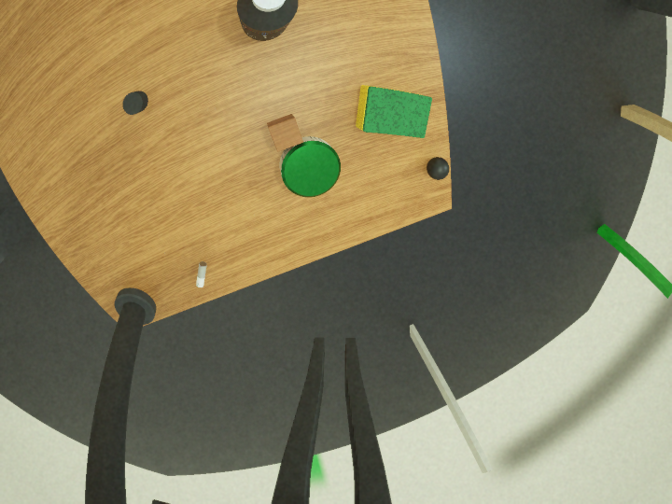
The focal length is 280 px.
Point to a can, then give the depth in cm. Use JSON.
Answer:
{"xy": [310, 167], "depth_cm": 37.1}

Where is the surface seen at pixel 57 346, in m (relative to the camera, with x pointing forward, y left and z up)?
(1.183, 1.949, -0.663)

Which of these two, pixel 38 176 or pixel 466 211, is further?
pixel 466 211

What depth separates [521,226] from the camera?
5.385 ft

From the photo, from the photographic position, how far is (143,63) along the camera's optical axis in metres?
0.245

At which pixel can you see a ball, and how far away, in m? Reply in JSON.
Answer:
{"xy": [438, 168], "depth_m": 0.423}

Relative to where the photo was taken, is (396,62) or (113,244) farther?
(113,244)

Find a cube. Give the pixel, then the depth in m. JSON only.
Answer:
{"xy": [285, 133], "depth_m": 0.332}

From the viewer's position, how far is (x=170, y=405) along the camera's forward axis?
185.2 cm

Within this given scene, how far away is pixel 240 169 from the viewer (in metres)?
0.379

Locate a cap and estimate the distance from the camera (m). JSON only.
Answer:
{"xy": [135, 102], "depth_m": 0.257}

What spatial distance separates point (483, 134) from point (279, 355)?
1.747m

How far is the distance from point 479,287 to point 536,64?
1.564 metres

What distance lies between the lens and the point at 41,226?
0.302 m

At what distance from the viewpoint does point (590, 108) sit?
3.903 ft

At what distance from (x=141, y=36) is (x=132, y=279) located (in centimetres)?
40.8

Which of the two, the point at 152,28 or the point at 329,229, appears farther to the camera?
the point at 329,229

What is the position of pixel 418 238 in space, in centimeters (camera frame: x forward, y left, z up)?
(143.6, -43.6, 7.1)

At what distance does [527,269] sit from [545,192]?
2.505ft

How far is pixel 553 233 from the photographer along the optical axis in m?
1.841

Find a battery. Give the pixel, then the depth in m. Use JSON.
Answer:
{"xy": [201, 274], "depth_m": 0.448}

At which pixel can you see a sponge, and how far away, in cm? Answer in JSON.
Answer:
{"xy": [392, 112], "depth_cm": 35.0}

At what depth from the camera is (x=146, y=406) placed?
70.86 inches
